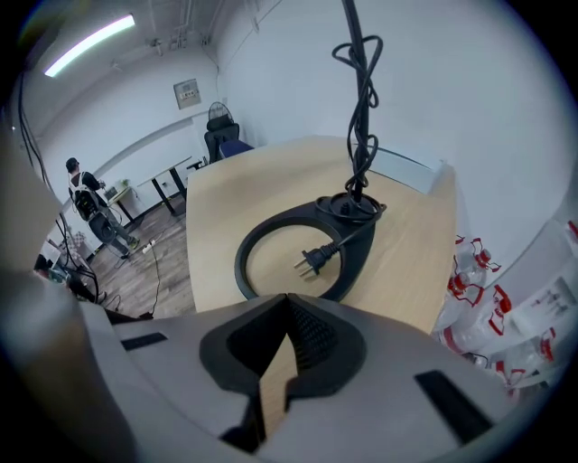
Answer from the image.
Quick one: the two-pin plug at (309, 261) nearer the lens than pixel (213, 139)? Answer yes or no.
yes
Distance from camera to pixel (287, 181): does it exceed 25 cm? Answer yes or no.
yes
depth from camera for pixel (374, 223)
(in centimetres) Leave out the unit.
15.8
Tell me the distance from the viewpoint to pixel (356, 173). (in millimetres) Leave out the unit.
144
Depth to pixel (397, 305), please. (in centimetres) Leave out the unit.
10.3
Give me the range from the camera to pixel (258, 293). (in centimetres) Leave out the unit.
13.6
